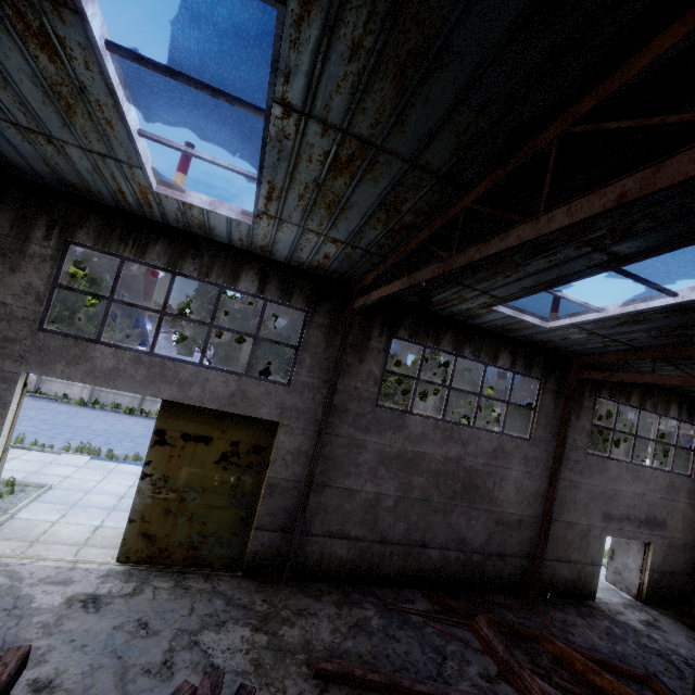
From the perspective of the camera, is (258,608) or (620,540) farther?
(620,540)

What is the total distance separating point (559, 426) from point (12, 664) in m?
13.2

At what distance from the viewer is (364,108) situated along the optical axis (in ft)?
13.1

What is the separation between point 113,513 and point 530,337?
13.6 meters

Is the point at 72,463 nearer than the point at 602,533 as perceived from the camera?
No

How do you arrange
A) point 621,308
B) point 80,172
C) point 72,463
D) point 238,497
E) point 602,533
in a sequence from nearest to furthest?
1. point 80,172
2. point 621,308
3. point 238,497
4. point 602,533
5. point 72,463

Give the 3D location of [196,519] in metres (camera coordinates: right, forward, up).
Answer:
(-3.71, 8.51, -4.21)

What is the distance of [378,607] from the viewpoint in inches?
344

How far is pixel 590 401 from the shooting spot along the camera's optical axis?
1195 centimetres

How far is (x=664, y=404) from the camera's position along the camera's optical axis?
1301 cm

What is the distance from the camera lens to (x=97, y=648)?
19.2 feet

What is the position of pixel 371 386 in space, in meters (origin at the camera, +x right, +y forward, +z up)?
(0.68, 9.64, -1.07)

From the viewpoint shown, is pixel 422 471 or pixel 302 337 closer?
pixel 302 337

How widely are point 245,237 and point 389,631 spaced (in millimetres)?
9644

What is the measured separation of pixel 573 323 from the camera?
8773 millimetres

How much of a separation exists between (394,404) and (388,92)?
26123mm

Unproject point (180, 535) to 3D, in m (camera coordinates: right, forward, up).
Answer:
(-4.03, 8.41, -4.56)

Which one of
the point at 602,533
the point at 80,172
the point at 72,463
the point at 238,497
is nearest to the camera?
the point at 80,172

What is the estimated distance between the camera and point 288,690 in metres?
5.96

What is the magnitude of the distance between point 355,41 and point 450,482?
33.8 feet

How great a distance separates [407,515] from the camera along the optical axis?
9922 mm

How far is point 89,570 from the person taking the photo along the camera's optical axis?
7590 millimetres

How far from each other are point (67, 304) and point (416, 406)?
30.2 meters
